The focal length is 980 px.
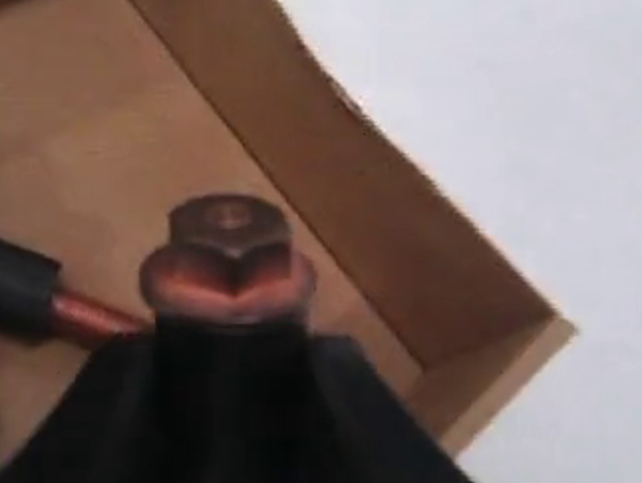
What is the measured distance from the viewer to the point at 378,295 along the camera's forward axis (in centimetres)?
23.9

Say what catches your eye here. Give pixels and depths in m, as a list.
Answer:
- black sleeve (223, 450): 0.106 m
- copper bolt (227, 267): 0.100 m
- open cardboard box (279, 84): 0.224 m

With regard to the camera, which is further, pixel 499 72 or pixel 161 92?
pixel 499 72

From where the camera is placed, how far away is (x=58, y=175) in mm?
220

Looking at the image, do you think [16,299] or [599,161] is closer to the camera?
[16,299]

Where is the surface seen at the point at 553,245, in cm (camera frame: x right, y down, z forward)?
(6.3, 0.1, 28.0)

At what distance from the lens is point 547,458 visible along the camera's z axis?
0.819 ft

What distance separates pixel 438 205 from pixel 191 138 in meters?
0.067

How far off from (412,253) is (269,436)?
0.120 metres

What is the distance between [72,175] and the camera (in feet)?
0.728

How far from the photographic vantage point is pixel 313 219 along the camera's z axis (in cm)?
24.1

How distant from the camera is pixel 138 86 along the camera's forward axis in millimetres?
240

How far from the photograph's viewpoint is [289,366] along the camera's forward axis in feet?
0.340

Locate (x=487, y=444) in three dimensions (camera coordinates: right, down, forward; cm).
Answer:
(3.9, 4.7, 24.4)

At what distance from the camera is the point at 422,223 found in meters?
0.215

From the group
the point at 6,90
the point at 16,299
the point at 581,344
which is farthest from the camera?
the point at 581,344

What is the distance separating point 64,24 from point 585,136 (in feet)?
0.523

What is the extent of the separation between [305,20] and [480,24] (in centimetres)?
6.2
